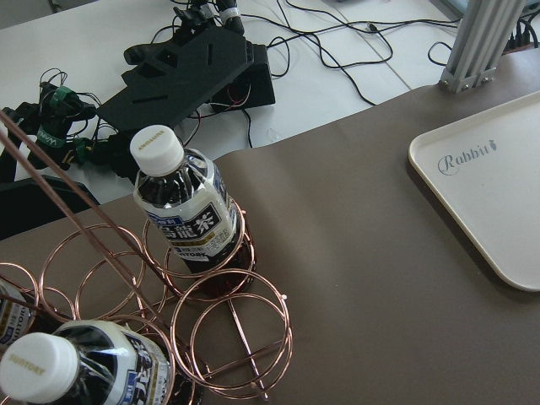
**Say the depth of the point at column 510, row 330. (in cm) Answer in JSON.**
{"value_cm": 37.7}

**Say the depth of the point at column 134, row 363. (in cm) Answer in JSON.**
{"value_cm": 22.2}

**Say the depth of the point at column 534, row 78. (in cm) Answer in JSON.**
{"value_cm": 54.9}

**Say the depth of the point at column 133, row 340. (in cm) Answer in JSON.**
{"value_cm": 23.4}

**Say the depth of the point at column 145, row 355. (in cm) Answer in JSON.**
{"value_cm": 23.8}

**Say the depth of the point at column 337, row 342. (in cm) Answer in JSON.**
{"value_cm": 38.3}

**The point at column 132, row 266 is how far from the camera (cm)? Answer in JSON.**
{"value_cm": 44.5}

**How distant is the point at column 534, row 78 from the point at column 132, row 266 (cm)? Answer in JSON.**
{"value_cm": 59.2}

